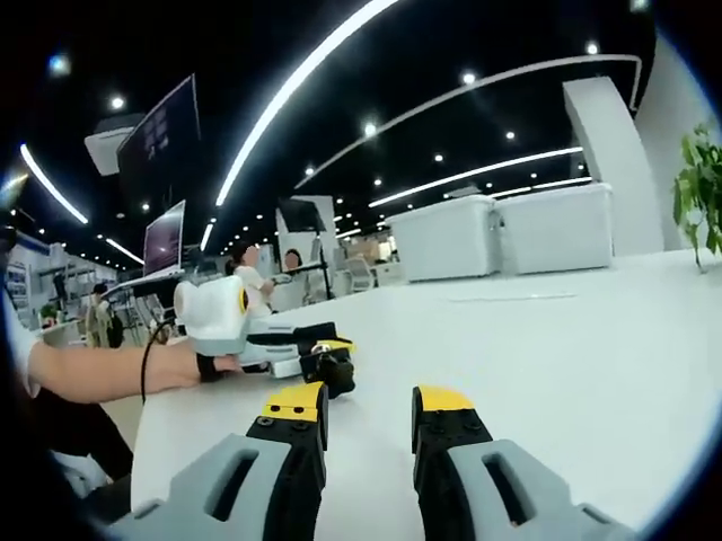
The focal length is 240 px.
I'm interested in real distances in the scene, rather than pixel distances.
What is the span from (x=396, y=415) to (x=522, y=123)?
4674 millimetres

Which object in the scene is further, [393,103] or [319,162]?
[319,162]

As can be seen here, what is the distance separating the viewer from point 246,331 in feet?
0.73

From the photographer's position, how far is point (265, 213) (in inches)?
199.17

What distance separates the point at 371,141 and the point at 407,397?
421.0 centimetres

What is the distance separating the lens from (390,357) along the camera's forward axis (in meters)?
0.27

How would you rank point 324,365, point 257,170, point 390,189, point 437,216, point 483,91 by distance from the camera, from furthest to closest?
point 390,189 > point 257,170 > point 483,91 > point 437,216 > point 324,365

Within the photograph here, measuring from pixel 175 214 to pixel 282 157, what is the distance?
346.9 centimetres

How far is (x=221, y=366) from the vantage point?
23.3 centimetres

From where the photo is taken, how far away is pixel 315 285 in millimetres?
2545

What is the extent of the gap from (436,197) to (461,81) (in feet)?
10.26

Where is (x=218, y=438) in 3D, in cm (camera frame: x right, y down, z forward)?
(-11.9, 12.9, 12.1)

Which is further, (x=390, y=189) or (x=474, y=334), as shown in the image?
(x=390, y=189)

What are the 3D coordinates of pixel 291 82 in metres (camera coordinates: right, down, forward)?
(-0.733, -1.741, 1.577)

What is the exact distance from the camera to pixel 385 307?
1.863 feet

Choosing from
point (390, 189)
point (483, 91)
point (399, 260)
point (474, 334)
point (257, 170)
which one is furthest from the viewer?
point (390, 189)

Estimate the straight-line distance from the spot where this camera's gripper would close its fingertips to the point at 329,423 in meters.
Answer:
0.08

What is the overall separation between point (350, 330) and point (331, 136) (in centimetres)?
367.0

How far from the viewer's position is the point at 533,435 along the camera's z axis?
9.1 centimetres

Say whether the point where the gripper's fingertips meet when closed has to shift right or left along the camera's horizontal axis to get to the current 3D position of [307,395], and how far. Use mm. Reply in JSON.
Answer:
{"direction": "left", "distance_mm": 40}

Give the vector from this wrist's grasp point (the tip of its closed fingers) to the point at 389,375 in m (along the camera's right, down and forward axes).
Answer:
(0.007, 0.047, 0.092)

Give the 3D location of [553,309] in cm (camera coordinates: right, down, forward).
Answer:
(28.1, 5.7, 28.6)

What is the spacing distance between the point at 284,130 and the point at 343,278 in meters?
2.49

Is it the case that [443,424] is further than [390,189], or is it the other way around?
[390,189]

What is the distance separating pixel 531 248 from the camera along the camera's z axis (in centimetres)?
60.1

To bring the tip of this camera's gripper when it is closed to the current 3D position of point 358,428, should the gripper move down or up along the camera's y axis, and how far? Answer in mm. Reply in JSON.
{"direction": "down", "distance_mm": 56}

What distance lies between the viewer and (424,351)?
0.872 feet
